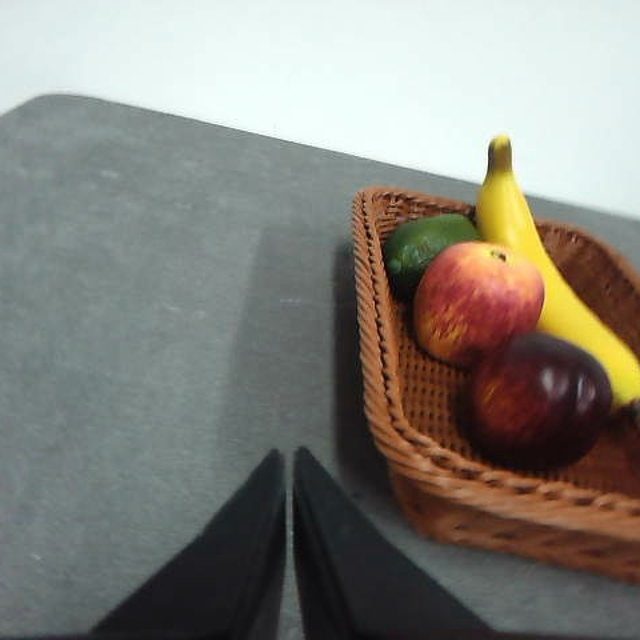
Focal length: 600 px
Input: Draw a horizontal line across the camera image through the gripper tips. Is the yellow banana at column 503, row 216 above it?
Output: Yep
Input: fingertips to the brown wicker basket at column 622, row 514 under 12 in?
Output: Yep
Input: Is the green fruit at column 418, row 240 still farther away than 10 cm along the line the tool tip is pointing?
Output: Yep
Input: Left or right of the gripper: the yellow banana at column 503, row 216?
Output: Right
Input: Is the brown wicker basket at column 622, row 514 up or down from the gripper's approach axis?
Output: Down
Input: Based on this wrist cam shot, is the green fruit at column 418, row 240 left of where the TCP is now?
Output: Nope
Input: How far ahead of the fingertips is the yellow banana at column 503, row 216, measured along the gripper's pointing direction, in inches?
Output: About 11.9 in
